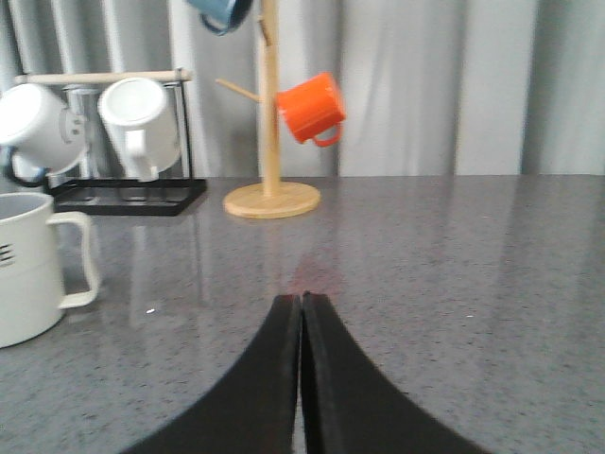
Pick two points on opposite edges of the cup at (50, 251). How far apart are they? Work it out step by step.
True size: about 10.0 cm
Opposite edges: (50, 197), (50, 327)
Apparent size = 327 - 197 = 130 px
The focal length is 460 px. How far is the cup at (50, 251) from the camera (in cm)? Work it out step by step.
Distance = focal length * true size / apparent size = 460 * 10.0 / 130 = 35.4 cm
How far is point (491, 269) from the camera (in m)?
0.435
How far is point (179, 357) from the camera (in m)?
0.324
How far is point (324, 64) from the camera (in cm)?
71.0
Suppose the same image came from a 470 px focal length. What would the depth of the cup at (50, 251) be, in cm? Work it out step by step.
Distance = focal length * true size / apparent size = 470 * 10.0 / 130 = 36.2 cm
